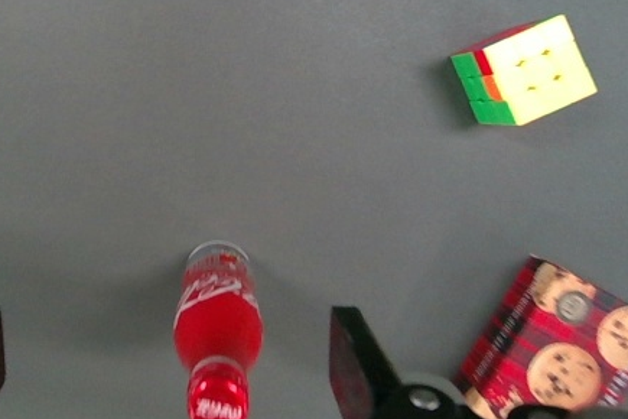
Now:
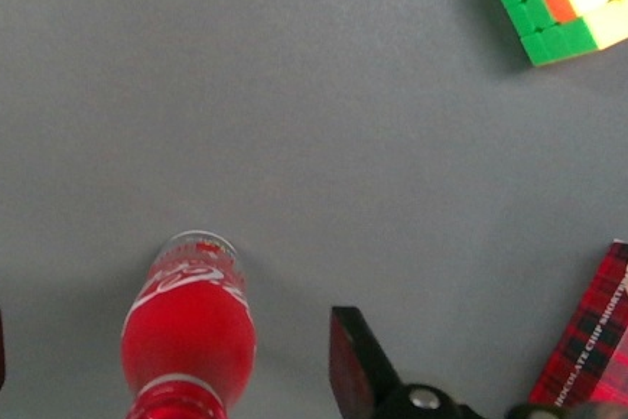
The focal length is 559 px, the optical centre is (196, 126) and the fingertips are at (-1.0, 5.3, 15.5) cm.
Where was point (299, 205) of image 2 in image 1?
[296, 223]
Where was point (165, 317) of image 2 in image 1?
[205, 317]
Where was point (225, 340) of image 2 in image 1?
[244, 332]
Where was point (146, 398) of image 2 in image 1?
[199, 372]
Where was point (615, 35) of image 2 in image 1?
[531, 115]
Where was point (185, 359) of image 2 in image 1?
[220, 345]
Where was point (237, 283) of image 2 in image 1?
[250, 289]
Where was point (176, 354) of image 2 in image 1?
[214, 342]
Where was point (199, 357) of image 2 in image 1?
[229, 344]
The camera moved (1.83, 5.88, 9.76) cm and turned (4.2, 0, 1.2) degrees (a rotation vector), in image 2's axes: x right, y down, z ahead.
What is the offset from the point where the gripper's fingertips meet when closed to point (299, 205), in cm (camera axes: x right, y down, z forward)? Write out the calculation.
In image 1: (296, 223)
Lens distortion: small
Without the rotation = (296, 223) rotated by (-4.2, 0, -1.2) degrees = (300, 264)
Disparity in y = 264 - 205 = 59 px
Pixels from centre = 264 - 126 = 138 px
Depth = (focal length * move down - pixels from centre * move ahead) / disparity = (559 * 5.88 - 138 * 9.76) / 59 = (3286.92 - 1346.88) / 59 = 1940.04 / 59 = 32.9 cm
Right of the camera = (x - centre x) * depth / focal length = (299 - 196) * 32.9 / 559 = 6.1 cm
Down from the camera = (y - centre y) * depth / focal length = (205 - 126) * 32.9 / 559 = 4.6 cm
Offset = (right, down, depth) - fingertips = (6.1, 4.6, 32.9) - (-1.0, 5.3, 15.5) = (7.1, -0.7, 17.4) cm
Between the fingers? no
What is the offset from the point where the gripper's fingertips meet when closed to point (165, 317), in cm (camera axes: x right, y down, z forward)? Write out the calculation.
In image 1: (205, 317)
Lens distortion: small
Without the rotation = (205, 317) rotated by (-4.2, 0, -1.2) degrees = (210, 364)
Disparity in y = 364 - 317 = 47 px
Pixels from centre = 364 - 126 = 238 px
Depth = (focal length * move down - pixels from centre * move ahead) / disparity = (559 * 5.88 - 238 * 9.76) / 47 = (3286.92 - 2322.88) / 47 = 964.04 / 47 = 20.5 cm
Right of the camera = (x - centre x) * depth / focal length = (165 - 196) * 20.5 / 559 = -1.1 cm
Down from the camera = (y - centre y) * depth / focal length = (317 - 126) * 20.5 / 559 = 7.0 cm
Offset = (right, down, depth) - fingertips = (-1.1, 7.0, 20.5) - (-1.0, 5.3, 15.5) = (-0.1, 1.7, 5.0) cm
Between the fingers? no
